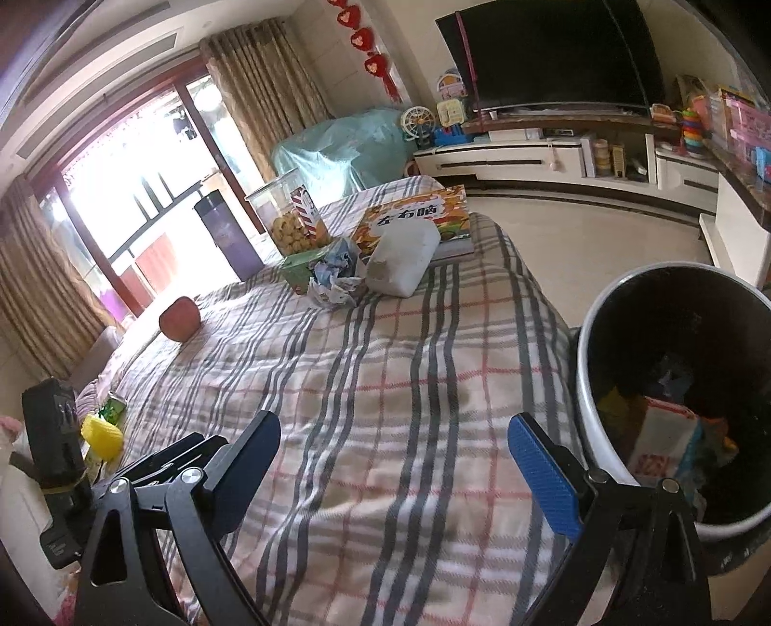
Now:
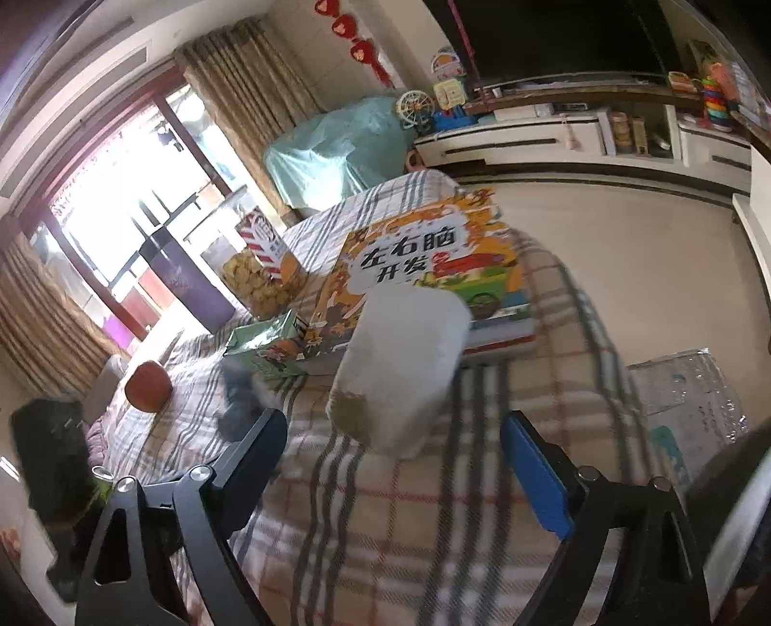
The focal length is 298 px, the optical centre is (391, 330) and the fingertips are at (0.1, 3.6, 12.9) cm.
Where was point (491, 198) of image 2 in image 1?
[462, 191]
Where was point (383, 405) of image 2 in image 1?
[396, 264]
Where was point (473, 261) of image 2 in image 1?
[445, 219]
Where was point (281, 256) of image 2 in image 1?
[317, 220]
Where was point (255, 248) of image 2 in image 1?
[301, 211]
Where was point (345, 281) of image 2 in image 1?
[367, 231]
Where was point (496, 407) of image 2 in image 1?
[451, 276]
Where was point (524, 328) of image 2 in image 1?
[466, 243]
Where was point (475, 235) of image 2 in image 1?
[448, 208]
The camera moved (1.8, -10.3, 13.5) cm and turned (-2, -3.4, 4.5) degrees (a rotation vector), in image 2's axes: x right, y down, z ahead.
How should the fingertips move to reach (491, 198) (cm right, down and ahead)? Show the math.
Match in image 1: (462, 191)
Lens distortion: too large to triangulate
Estimated depth ≈ 23.1 cm
Right of the camera ≈ 8.7 cm
Down from the camera ≈ -11.5 cm
From the fingertips = (right, down, depth) − fingertips = (8.7, -11.5, 23.1) − (0.1, 3.6, 12.9) = (8.6, -15.1, 10.2) cm
If I closed now, would that point be between the fingertips? no
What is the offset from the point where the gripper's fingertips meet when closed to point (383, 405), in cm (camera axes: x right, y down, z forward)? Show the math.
Match in image 1: (396, 264)
Lens distortion: small
Corrected for the turn = (396, 264) rotated by (2, 3.4, -4.5) degrees = (408, 252)
Shift in y = 252 − 405 = -153 px
Pixels from centre = 252 − 330 = -78 px
Depth = (focal length × move down − pixels from centre × move ahead) ÷ shift = (298 × (-10.3) − (-78) × 13.5) ÷ (-153) = (-3069.4 − (-1053)) ÷ (-153) = -2016.4 ÷ (-153) = 13.2 cm
Right of the camera = (x − centre x) × depth ÷ focal length = (383 − 391) × 13.2 ÷ 298 = -0.4 cm
Down from the camera = (y − centre y) × depth ÷ focal length = (405 − 330) × 13.2 ÷ 298 = 3.3 cm
From the fingertips = (right, down, depth) − fingertips = (-0.4, 3.3, 13.2) − (0.1, 3.6, 12.9) = (-0.5, -0.3, 0.3) cm
If I closed now, would that point be between the fingertips? yes
